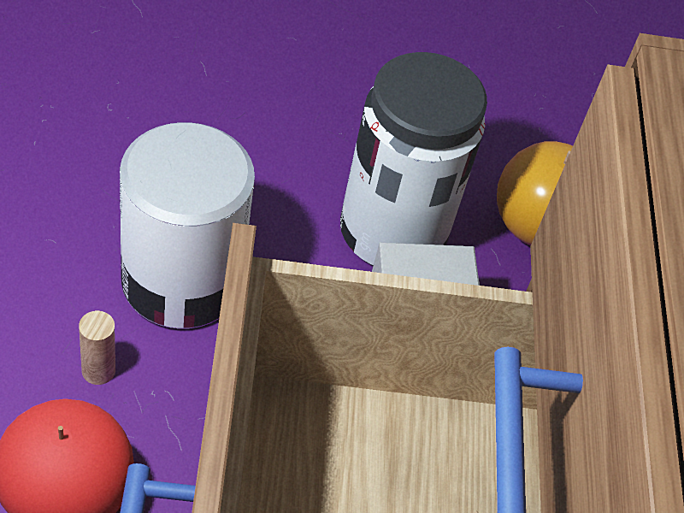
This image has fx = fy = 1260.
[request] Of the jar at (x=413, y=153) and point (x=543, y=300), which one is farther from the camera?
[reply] In terms of distance to the camera, between point (x=543, y=300) and the jar at (x=413, y=153) the larger belongs to the jar at (x=413, y=153).
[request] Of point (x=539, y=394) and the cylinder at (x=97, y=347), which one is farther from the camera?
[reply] In terms of distance to the camera, between the cylinder at (x=97, y=347) and point (x=539, y=394) the larger belongs to the cylinder at (x=97, y=347).
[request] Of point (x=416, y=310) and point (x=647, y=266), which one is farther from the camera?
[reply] In terms of distance to the camera, between point (x=647, y=266) and point (x=416, y=310) the larger belongs to point (x=416, y=310).
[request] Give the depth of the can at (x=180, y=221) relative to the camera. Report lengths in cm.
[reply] The image puts the can at (x=180, y=221) at a depth of 67.2 cm.
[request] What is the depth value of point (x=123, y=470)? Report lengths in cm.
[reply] The range from the camera to point (x=123, y=470) is 64.6 cm.
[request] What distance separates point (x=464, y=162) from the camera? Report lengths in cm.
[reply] The depth of point (x=464, y=162) is 72.8 cm.
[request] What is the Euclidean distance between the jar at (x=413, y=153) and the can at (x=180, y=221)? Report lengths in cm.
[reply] The Euclidean distance from the jar at (x=413, y=153) to the can at (x=180, y=221) measures 13.9 cm.
